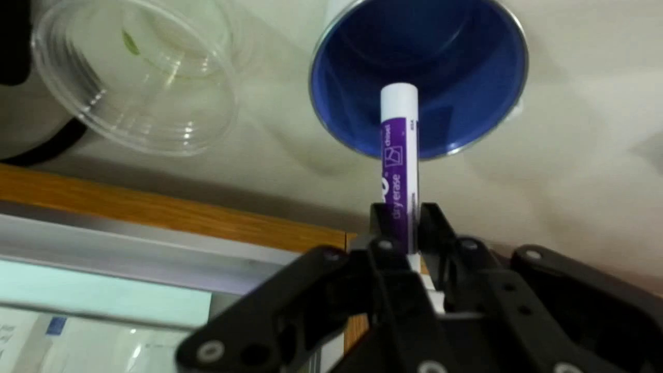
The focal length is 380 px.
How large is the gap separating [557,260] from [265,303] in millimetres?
89

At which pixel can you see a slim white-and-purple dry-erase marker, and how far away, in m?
(400, 150), 0.165 m

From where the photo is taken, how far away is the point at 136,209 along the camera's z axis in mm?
241

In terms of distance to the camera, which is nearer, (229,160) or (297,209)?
(229,160)

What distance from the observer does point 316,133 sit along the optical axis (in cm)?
30.7

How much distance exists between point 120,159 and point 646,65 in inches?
16.04

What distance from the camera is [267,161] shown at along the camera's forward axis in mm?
333

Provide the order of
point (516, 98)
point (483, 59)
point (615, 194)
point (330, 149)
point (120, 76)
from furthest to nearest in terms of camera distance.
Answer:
point (615, 194), point (330, 149), point (120, 76), point (483, 59), point (516, 98)

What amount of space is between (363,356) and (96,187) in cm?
22.6

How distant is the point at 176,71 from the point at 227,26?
43mm

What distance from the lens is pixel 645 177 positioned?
32.7cm

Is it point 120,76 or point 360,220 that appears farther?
point 360,220

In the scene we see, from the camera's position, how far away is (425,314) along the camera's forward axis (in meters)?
0.087

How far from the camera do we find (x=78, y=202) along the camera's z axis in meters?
0.234

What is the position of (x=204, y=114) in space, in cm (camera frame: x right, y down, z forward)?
(-8.0, -4.6, 23.4)

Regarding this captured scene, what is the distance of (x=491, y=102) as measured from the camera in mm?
198

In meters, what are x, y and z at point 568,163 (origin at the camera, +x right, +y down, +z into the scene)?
(0.196, -0.020, 0.319)

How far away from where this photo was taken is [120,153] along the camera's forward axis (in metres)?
0.332
